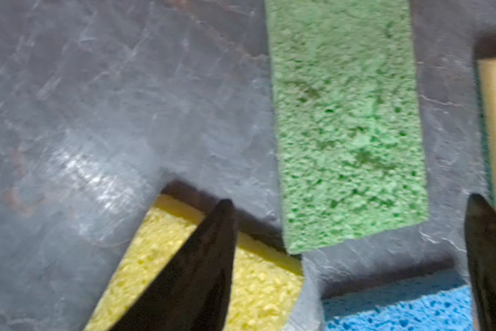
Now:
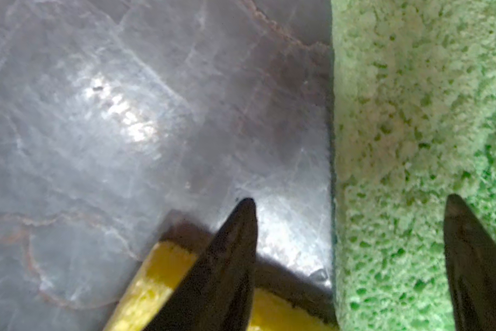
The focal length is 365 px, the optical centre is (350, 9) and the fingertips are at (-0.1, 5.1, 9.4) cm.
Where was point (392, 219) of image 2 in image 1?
[312, 159]
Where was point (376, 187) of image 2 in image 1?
[300, 138]
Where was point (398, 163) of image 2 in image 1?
[313, 122]
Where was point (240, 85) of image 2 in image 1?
[212, 85]
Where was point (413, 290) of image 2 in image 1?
[330, 207]
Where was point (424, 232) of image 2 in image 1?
[334, 167]
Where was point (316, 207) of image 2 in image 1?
[266, 166]
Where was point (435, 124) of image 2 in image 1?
[335, 95]
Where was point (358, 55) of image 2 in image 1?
[282, 55]
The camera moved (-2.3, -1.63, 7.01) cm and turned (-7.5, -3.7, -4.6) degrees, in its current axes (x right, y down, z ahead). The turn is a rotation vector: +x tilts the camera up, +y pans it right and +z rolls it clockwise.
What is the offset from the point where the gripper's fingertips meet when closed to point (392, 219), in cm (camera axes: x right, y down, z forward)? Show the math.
In image 1: (312, 159)
Lens distortion: small
Corrected for the turn = (312, 159) rotated by (7.5, 3.7, 4.6) degrees = (327, 103)
Shift in y = 103 - 219 = -116 px
Pixels from centre = 103 - 9 = 94 px
Depth = (focal length × move down - pixels from centre × move ahead) / shift = (365 × (-1.63) - 94 × 7.01) / (-116) = (-594.95 - 658.94) / (-116) = -1253.89 / (-116) = 10.8 cm
Right of the camera ≈ 1.2 cm
Down from the camera ≈ 5.8 cm
Offset = (right, down, depth) - fingertips = (1.2, 5.8, 10.8) - (-0.1, 5.1, 9.4) = (1.3, 0.7, 1.4) cm
If I closed now, would that point be between the fingertips? maybe
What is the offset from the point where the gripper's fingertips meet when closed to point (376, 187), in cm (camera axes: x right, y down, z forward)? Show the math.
In image 1: (300, 138)
Lens distortion: small
Corrected for the turn = (300, 138) rotated by (7.5, 3.7, 4.6) degrees = (317, 82)
Shift in y = 82 - 187 = -105 px
Pixels from centre = 82 - 9 = 73 px
Depth = (focal length × move down - pixels from centre × move ahead) / shift = (365 × (-1.63) - 73 × 7.01) / (-105) = (-594.95 - 511.73) / (-105) = -1106.68 / (-105) = 10.5 cm
Right of the camera ≈ 0.8 cm
Down from the camera ≈ 4.9 cm
Offset = (right, down, depth) - fingertips = (0.8, 4.9, 10.5) - (-0.1, 5.1, 9.4) = (0.9, -0.2, 1.1) cm
If I closed now, would that point be between the fingertips? maybe
